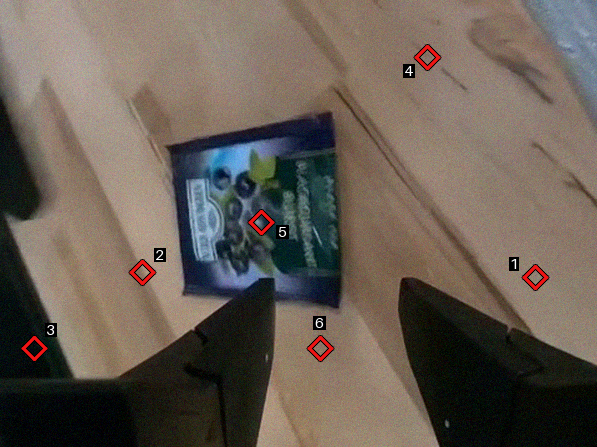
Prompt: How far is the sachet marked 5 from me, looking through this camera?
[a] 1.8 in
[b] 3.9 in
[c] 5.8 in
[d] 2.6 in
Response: [c]

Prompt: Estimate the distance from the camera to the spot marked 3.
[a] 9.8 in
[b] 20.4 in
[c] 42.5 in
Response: [a]

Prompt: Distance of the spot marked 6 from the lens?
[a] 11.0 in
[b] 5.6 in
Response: [b]

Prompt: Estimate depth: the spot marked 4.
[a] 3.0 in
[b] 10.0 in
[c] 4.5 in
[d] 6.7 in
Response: [c]

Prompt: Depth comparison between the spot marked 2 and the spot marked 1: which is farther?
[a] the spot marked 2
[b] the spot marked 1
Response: [a]

